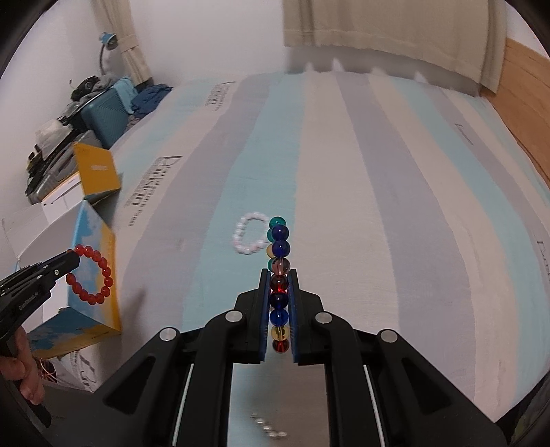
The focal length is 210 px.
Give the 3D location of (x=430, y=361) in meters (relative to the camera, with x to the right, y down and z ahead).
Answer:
(0.200, 0.183, 0.184)

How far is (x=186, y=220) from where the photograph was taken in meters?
0.373

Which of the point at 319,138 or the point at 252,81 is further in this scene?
the point at 252,81

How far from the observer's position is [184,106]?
2.595 ft

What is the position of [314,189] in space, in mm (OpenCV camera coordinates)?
(63, -64, 392)

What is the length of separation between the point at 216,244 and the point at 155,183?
28.7cm

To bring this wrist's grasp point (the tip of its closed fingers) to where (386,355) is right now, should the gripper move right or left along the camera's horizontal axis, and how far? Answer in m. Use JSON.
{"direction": "right", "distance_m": 0.032}

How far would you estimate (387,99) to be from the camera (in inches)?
25.71

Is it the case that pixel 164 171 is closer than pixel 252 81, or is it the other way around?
pixel 164 171

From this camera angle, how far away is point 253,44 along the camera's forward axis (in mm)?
782

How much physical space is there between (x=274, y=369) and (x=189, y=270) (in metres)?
0.194

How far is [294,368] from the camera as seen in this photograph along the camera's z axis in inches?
8.37

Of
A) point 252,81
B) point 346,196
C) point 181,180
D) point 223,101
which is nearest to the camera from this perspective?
point 346,196

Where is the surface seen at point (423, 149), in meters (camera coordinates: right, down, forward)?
(0.392, -0.205, 0.460)

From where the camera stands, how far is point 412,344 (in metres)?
0.205

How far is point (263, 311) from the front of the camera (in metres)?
0.082

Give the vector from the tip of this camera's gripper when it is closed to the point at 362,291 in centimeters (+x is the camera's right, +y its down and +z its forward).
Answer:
(11.0, 5.5, 13.3)

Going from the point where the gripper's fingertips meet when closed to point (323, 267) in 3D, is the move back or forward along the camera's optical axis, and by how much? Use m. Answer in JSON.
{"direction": "forward", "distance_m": 0.162}

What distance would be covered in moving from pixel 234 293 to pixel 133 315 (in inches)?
7.21

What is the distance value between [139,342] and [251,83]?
40.24 inches

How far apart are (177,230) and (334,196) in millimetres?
296

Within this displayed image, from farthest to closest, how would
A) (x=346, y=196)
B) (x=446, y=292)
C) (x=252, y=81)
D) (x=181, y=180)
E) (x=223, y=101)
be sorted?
(x=252, y=81) → (x=223, y=101) → (x=181, y=180) → (x=346, y=196) → (x=446, y=292)

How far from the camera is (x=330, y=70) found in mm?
872

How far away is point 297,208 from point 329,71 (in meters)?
0.947

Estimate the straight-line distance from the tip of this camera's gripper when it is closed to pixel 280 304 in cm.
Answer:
2.6

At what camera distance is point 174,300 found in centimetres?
27.5

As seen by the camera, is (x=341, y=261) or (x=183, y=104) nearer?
(x=341, y=261)
